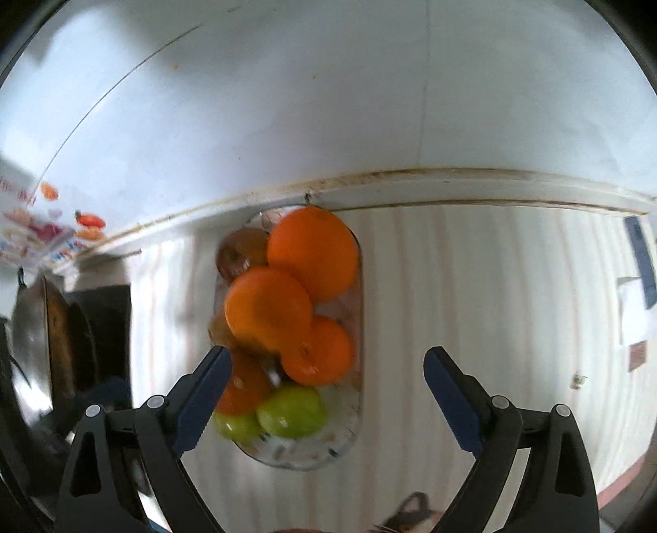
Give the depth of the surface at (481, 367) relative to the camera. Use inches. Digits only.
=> 8.2
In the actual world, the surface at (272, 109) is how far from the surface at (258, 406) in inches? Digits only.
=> 8.9
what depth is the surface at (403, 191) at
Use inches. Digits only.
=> 9.4
